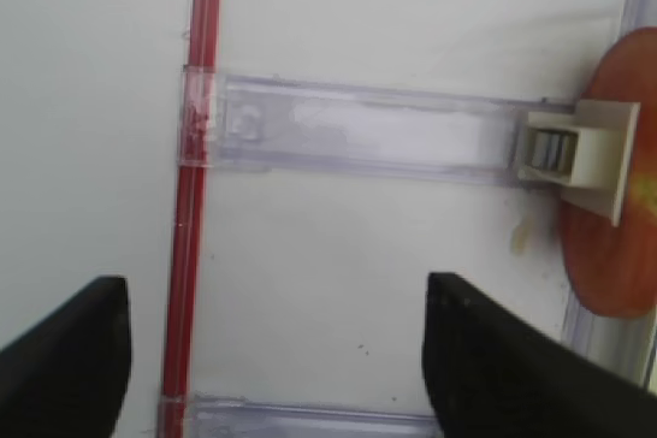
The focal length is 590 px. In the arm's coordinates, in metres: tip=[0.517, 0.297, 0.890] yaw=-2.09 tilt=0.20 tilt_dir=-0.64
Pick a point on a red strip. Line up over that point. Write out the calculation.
Red strip: pixel (193, 205)
Spot straight below the gripper: (266, 195)
Error right in the image ≈ -0.029 m
Error up in the image ≈ -0.003 m
Image right, in the arm's axes = (cos(yaw), sin(yaw)) = (cos(-2.09), sin(-2.09)) = (-0.496, -0.868)
Image up, in the arm's axes = (-sin(yaw), cos(yaw)) = (0.868, -0.496)
Move = error right × image right + error up × image up = -0.029 × (-0.496, -0.868) + (-0.003) × (0.868, -0.496) = (0.012, 0.027) m
Target = tip + move = (0.517, 0.297) + (0.012, 0.027) = (0.529, 0.324) m
Distance to move = √(0.012² + 0.027²) = 0.030 m
Lined up before moving (within 0.02 m)? 0.030 ≥ 0.02, so no
